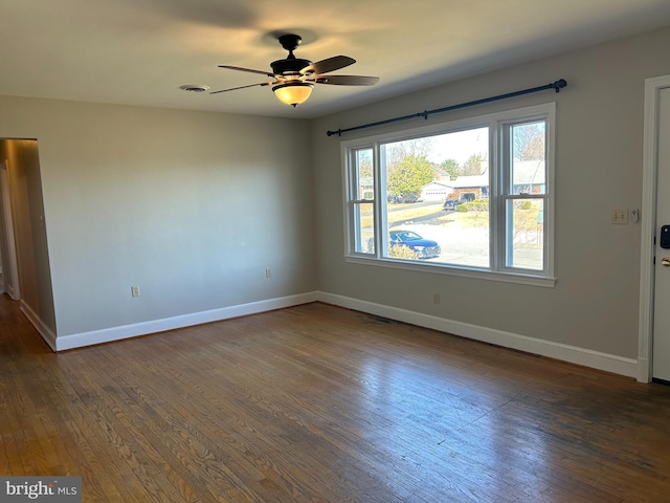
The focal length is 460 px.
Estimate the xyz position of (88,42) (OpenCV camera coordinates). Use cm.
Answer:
(-160, -136, 302)

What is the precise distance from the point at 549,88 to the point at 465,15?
1338mm

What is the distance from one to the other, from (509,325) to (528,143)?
165 cm

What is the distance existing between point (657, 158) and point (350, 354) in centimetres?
286

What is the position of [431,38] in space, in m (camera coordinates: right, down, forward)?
(0.67, -1.47, 3.21)

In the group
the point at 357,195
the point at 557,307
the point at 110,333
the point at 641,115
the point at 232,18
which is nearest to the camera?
the point at 232,18

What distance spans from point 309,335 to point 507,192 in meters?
2.46

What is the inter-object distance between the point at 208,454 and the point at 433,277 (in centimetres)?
303

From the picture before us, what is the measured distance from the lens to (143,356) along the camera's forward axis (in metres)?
4.48

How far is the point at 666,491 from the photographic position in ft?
7.16

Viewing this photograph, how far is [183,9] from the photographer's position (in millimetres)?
2562

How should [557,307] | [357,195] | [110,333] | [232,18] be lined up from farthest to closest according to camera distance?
[357,195] → [110,333] → [557,307] → [232,18]

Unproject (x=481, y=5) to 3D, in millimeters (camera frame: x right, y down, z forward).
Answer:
(845, -1420, 2688)

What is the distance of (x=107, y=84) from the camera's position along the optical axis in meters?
4.08

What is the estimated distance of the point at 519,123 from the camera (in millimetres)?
4098

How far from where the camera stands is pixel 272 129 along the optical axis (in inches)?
239

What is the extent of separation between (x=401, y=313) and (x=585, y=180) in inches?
96.5

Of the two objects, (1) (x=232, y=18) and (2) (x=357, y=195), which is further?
(2) (x=357, y=195)

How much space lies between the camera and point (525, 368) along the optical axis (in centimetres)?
379

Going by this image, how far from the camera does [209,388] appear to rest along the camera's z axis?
3652 mm

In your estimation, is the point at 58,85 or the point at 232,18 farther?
the point at 58,85

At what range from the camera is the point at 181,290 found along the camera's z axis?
548 cm

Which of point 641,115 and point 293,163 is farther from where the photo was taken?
point 293,163
